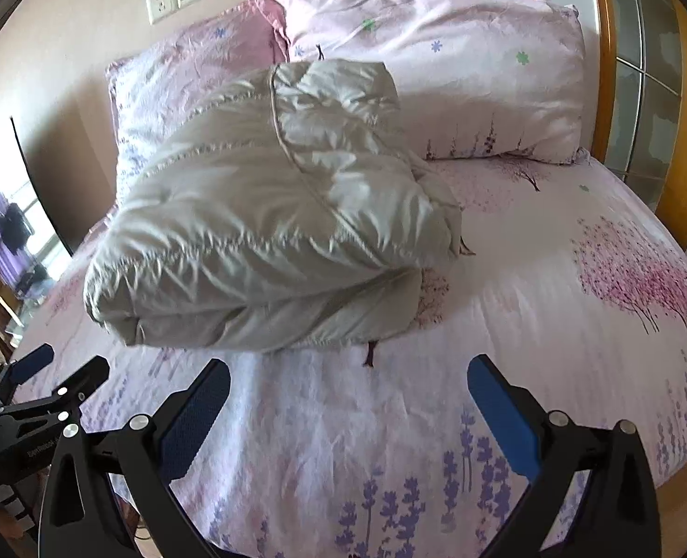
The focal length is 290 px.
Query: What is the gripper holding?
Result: The gripper is open and isn't holding anything.
Query: Say which is nearer to the lens: the spot at pixel 479,52 or the spot at pixel 135,311.
Result: The spot at pixel 135,311.
Query: The spot at pixel 535,100 closer than 700 mm to the lens? Answer yes or no.
Result: Yes.
Query: camera to the bed sheet at 536,329 distance pls
Result: ~188 mm.
Query: I want to know how far the spot at pixel 306,323 is from the camera.
Result: ~193 mm.
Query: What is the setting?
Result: It is a bed covered with a pale sheet printed with trees and flowers.
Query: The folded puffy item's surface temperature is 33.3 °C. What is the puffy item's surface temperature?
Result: 33.3 °C
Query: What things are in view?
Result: A folded puffy beige item, pillows, a patterned bed sheet, a wall outlet and gripper fingers are in view.
